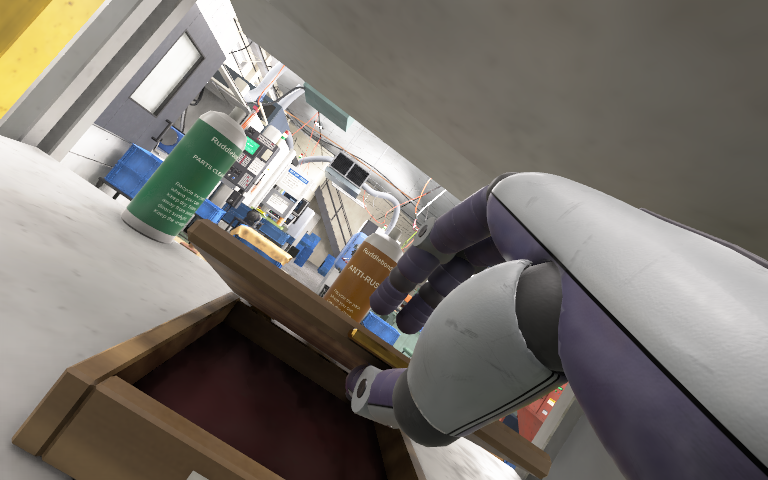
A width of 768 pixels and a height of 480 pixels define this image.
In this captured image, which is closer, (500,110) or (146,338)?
(146,338)

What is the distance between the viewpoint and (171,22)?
56.4cm

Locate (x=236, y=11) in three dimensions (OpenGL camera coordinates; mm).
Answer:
(-300, 465, -729)

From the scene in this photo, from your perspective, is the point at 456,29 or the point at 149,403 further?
the point at 456,29

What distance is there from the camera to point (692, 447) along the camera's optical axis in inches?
1.78

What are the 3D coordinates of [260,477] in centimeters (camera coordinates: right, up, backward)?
(-5.0, -9.5, -14.4)

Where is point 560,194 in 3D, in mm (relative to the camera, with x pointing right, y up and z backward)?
(46, 12, -94)

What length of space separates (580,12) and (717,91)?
110mm

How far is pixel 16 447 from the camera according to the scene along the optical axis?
129 mm

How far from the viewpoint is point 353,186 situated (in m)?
7.793

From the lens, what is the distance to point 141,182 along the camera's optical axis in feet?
8.698

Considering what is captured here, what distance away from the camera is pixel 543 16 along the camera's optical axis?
0.285m

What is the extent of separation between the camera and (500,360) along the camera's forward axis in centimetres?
7.9

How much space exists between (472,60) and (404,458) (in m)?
0.378

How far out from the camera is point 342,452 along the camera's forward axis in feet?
0.850

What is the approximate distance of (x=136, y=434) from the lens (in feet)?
0.441

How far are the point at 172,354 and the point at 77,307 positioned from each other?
0.222ft

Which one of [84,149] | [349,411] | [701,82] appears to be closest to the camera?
[701,82]

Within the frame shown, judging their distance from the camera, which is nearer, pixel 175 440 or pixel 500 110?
pixel 175 440

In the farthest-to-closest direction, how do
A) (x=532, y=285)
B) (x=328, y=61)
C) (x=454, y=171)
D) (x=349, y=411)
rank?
(x=454, y=171) > (x=328, y=61) > (x=349, y=411) > (x=532, y=285)

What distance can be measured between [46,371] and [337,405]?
220 millimetres

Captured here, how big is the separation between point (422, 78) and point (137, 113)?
2.855 meters

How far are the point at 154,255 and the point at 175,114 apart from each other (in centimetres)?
312.2
